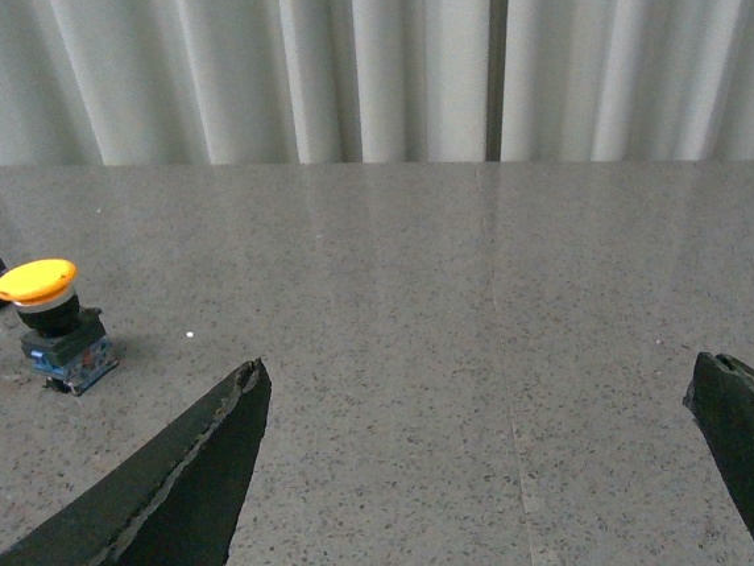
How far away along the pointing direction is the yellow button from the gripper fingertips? Around 6.6 in
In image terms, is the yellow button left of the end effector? Yes
